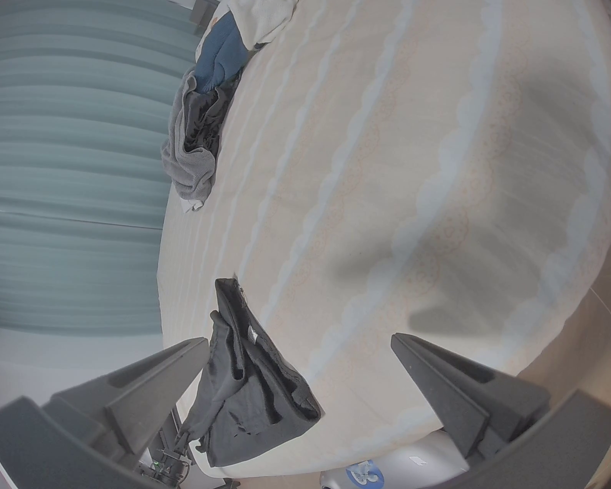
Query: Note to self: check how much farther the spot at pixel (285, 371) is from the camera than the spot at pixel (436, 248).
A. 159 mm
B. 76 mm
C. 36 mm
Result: B
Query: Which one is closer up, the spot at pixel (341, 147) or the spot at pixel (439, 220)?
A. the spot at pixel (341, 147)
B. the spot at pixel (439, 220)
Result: B
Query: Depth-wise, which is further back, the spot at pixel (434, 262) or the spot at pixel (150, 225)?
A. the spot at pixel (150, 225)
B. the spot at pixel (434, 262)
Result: A
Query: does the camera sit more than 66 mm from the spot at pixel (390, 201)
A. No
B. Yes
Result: B
